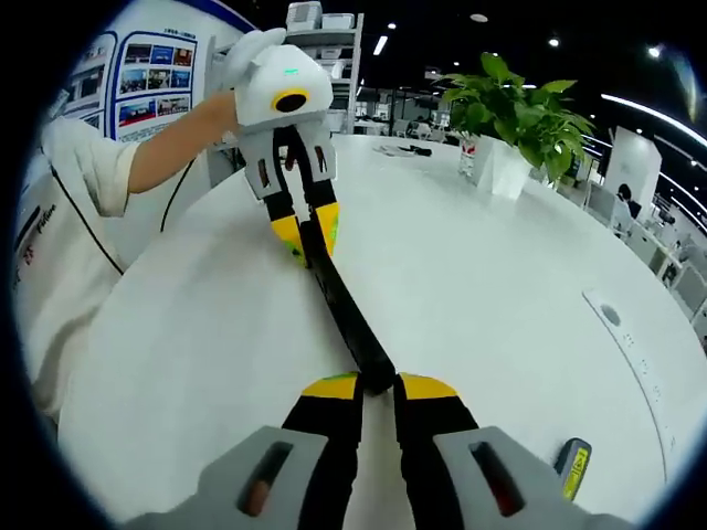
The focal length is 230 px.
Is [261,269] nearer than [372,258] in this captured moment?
Yes

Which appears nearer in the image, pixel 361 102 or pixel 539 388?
pixel 539 388

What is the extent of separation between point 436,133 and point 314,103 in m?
6.313

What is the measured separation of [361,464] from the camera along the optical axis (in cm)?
8.3

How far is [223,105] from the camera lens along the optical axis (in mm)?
146

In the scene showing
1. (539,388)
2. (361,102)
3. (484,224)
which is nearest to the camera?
(539,388)

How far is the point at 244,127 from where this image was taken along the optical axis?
135 mm

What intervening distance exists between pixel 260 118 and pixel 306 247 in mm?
115

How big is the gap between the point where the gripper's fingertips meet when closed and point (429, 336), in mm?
38

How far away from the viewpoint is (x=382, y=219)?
0.960 feet

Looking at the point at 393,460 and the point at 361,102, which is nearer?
the point at 393,460

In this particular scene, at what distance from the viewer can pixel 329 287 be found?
0.158 m

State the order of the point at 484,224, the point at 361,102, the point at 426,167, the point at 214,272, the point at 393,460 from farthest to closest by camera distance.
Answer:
the point at 361,102 > the point at 426,167 > the point at 484,224 > the point at 214,272 > the point at 393,460

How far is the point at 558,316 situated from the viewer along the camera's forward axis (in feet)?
0.561

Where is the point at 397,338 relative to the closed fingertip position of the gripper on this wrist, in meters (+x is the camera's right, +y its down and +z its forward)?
(0.005, -0.011, 0.021)

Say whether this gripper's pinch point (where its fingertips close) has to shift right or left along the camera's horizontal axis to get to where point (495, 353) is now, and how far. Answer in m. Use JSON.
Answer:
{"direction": "right", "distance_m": 0.074}

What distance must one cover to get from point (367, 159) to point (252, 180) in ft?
1.738

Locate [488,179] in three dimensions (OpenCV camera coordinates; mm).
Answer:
(268, -214, 464)

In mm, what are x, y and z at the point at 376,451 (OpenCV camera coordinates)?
(1, 88, 90)

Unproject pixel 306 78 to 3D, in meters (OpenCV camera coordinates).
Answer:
(-0.045, -0.130, 0.112)

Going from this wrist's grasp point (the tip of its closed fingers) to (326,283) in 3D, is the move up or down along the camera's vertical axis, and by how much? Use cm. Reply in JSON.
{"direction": "up", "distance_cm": 4.7}

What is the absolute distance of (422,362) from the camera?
13.5 centimetres

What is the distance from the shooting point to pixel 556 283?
21.5 cm

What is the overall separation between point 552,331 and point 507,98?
17.71 inches

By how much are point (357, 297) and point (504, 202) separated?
16.88 inches

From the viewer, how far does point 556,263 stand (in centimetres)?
25.3

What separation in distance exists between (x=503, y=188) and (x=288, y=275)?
1.644 ft
